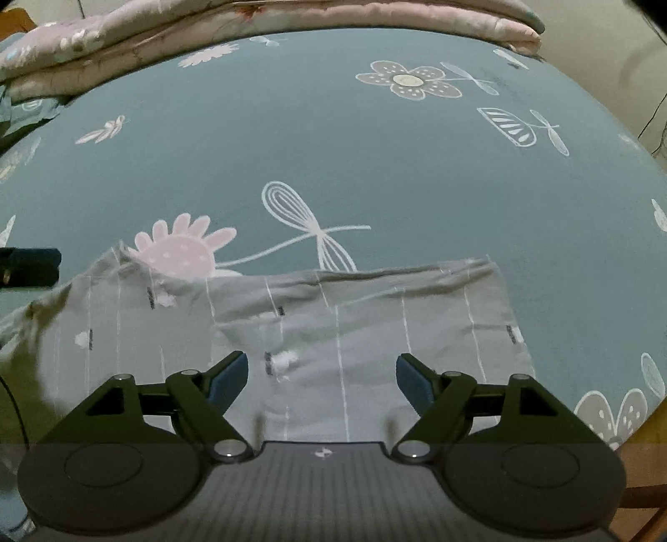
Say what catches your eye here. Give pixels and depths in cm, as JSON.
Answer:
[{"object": "rolled pink quilt", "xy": [291, 21], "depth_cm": 56.4}, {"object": "grey striped cotton garment", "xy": [333, 325], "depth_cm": 23.1}]

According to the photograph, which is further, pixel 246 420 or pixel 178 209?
pixel 178 209

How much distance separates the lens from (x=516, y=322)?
0.227m

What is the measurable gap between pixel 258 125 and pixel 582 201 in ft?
1.483

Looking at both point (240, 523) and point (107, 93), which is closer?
point (240, 523)

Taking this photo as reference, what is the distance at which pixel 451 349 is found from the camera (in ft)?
0.719

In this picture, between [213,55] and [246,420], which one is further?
[213,55]

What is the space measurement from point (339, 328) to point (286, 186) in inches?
6.19

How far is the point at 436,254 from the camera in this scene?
25.9 cm

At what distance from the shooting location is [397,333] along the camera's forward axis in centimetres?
22.7

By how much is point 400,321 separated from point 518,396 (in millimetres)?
160

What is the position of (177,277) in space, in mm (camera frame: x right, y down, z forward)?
(-125, -8, 245)

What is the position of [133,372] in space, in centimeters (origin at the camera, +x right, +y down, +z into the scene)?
(-15.5, 7.0, 21.2)

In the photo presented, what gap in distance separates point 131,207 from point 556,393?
0.467 m

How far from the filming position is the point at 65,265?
0.265m

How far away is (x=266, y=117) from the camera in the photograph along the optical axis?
0.368 m

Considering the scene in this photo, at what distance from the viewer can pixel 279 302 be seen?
23.8 cm

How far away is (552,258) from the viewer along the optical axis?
258 mm
